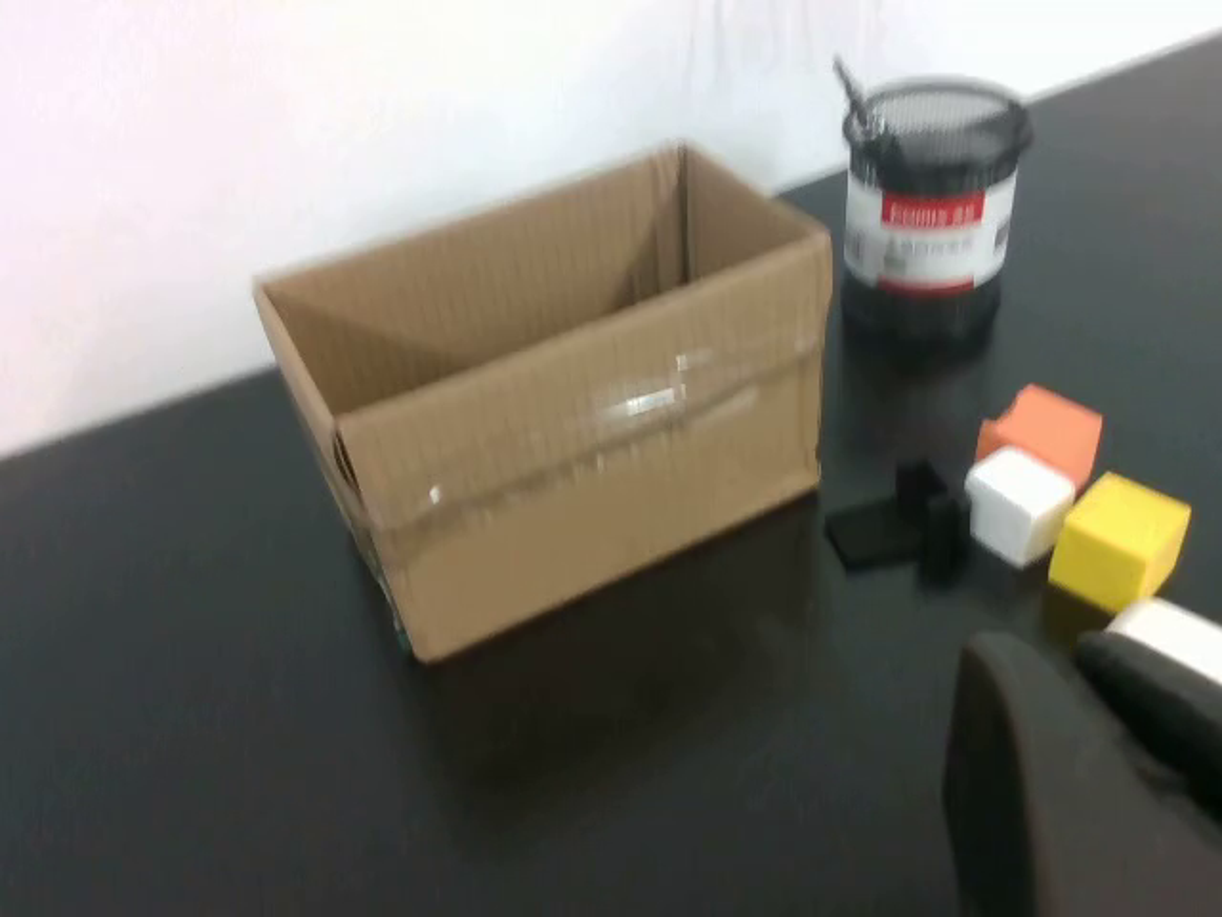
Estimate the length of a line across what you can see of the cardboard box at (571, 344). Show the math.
True size: about 16.1 cm
Edge pixels: (512, 202), (660, 557)
Apparent size = sqrt((660 - 512)^2 + (557 - 202)^2) = 385 px
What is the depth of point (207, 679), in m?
0.48
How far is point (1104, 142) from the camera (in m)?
0.70
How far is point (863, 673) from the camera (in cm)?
43.7
